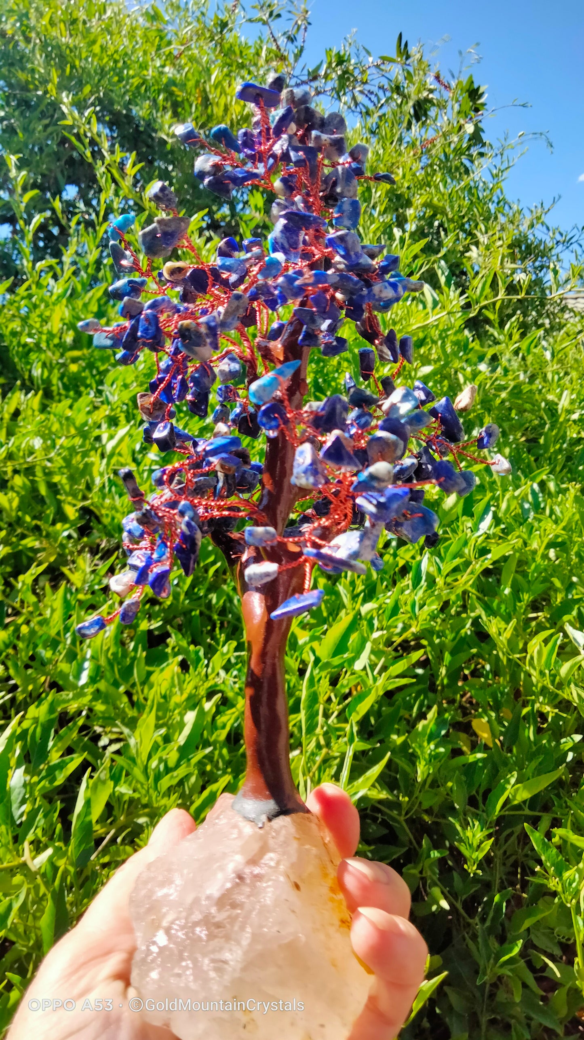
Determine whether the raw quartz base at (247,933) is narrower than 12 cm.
Yes
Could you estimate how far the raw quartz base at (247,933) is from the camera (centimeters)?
About 19.3 cm
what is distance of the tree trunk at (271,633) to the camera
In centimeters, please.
About 21.5 cm
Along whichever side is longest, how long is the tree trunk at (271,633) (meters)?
About 0.145 m
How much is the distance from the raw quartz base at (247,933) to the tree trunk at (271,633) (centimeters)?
About 7.7 cm
